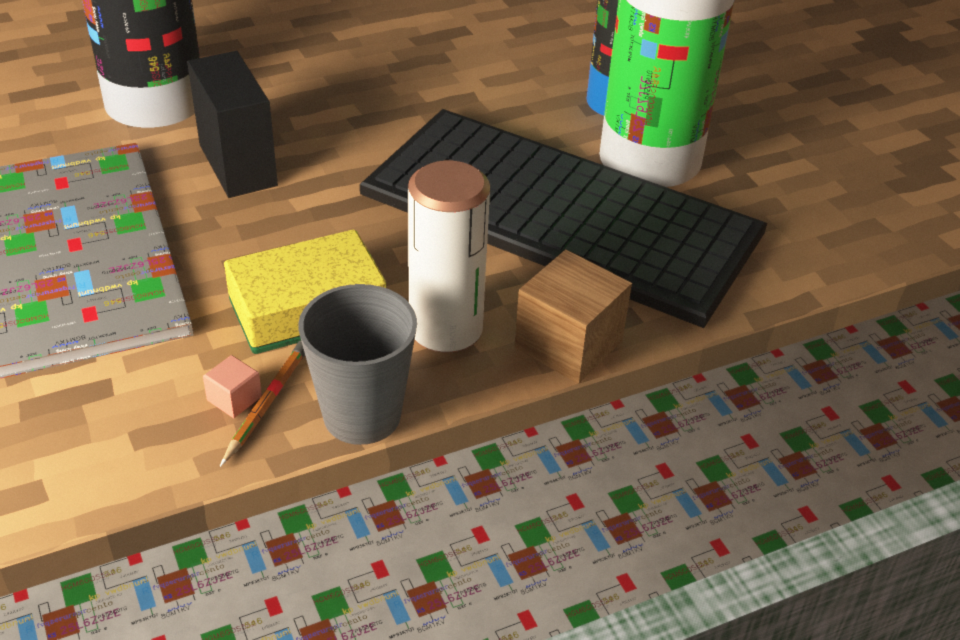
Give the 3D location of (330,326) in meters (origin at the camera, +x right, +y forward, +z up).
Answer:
(-0.097, 0.784, -0.004)

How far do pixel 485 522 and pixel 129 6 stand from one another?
115.5 centimetres

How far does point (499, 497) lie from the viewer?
196.3 centimetres

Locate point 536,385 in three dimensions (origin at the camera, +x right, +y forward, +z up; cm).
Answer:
(3.9, 83.6, -4.5)

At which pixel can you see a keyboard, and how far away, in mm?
(585, 214), 950 mm

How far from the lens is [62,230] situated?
3.020 ft

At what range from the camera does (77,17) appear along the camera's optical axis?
3.855 ft

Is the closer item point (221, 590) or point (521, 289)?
point (521, 289)

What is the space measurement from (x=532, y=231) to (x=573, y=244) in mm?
34

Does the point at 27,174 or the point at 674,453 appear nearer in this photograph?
the point at 27,174

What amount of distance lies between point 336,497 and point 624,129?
1120 mm

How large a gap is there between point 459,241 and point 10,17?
0.636m

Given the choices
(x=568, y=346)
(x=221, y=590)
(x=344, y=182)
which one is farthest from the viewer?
(x=221, y=590)

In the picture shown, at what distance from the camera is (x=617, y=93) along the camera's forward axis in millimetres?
972

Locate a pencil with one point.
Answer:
(264, 402)

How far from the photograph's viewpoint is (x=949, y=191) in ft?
3.341

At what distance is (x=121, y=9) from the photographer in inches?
38.06

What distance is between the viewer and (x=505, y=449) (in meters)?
2.038

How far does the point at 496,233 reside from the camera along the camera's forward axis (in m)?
0.933
